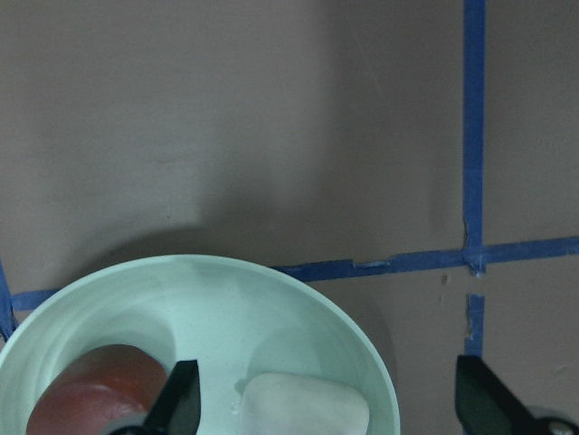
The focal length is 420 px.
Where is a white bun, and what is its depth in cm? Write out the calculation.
Pixel: (308, 410)
Edge pixels: (241, 403), (367, 403)
Size in pixels = 367 - 241 = 126 px
True size ≈ 6.3 cm
Distance = focal length * true size / size in pixels = 420 * 6.3 / 126 = 21.0 cm
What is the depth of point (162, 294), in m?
0.20
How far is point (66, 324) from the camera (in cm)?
19.8
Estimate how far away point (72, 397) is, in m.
0.18
